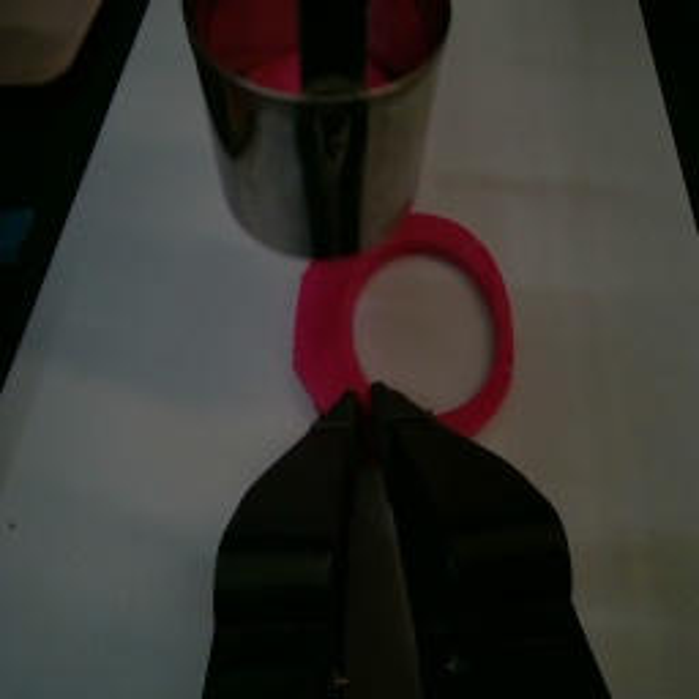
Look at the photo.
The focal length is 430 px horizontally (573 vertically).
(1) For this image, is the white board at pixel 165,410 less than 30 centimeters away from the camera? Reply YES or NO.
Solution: YES.
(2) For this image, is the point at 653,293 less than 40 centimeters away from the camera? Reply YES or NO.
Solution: YES.
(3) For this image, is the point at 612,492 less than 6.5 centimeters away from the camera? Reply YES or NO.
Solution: NO.
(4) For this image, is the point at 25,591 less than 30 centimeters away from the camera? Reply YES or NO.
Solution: YES.
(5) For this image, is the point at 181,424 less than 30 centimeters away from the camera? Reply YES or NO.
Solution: YES.
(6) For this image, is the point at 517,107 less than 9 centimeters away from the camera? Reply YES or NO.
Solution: NO.
